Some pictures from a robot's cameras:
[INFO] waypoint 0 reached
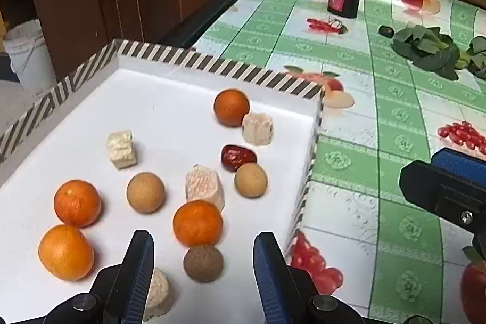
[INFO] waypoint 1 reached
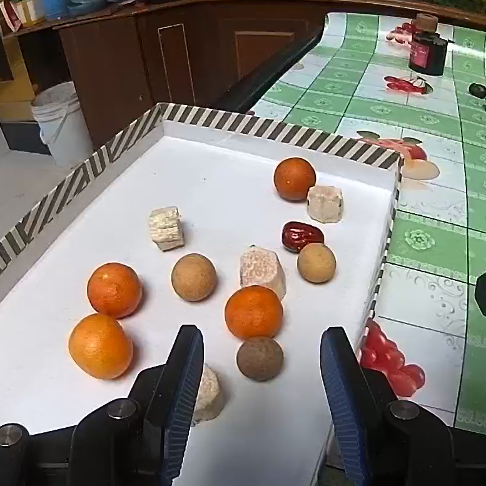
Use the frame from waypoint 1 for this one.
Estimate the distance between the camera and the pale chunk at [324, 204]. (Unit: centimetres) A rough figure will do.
27 centimeters from the camera.

